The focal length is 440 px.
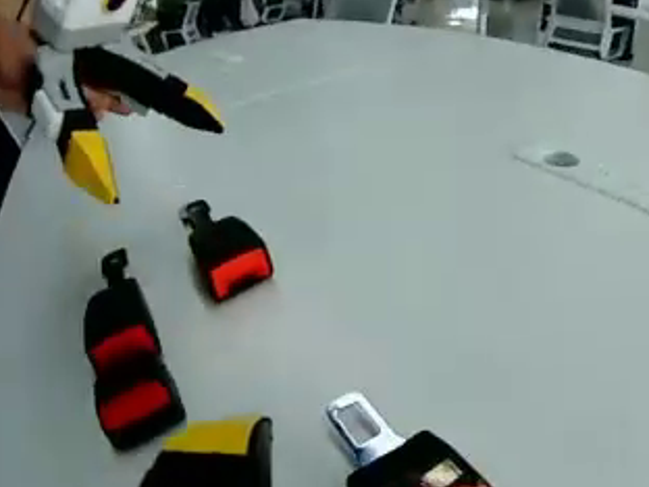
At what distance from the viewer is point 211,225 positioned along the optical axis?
0.338m

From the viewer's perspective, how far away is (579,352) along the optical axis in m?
0.214

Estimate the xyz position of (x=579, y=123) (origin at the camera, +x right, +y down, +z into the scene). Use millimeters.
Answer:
(327, -161, 490)

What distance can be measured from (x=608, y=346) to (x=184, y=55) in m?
1.484

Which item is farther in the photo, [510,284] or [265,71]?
[265,71]

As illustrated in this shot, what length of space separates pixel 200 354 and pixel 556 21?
3035mm

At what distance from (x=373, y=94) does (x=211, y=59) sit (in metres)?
0.703

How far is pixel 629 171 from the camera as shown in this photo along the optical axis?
37.3 cm

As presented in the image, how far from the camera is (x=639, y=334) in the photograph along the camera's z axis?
0.212 m

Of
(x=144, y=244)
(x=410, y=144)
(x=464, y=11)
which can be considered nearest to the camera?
(x=144, y=244)

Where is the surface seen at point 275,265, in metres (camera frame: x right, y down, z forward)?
(-0.037, 0.016, 0.330)

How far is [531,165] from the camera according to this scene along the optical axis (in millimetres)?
407

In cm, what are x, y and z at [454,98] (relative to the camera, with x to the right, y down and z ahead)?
(18.5, -21.6, 60.6)

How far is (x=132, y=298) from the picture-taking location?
0.923ft

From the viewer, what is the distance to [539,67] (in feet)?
2.484

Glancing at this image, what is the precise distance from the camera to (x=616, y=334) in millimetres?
217

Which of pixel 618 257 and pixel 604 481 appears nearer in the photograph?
pixel 604 481

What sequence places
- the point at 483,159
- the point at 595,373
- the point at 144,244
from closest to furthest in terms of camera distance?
the point at 595,373
the point at 144,244
the point at 483,159

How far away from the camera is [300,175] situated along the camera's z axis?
1.478 feet

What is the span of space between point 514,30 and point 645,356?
17.169 ft

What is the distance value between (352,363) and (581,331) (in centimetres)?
13.8

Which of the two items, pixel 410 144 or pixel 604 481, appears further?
pixel 410 144

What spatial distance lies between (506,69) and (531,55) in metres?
0.179
